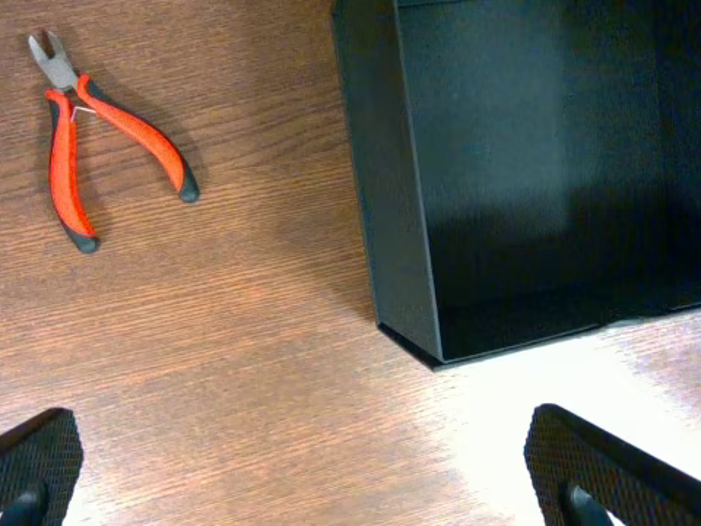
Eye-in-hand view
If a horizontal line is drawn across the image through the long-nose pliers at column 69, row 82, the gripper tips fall below it.
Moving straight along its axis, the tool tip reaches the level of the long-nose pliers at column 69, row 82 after 179 millimeters.
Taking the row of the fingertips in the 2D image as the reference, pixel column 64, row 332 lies above it.
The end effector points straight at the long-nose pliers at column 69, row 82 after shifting 117 millimeters left and 50 millimeters up.
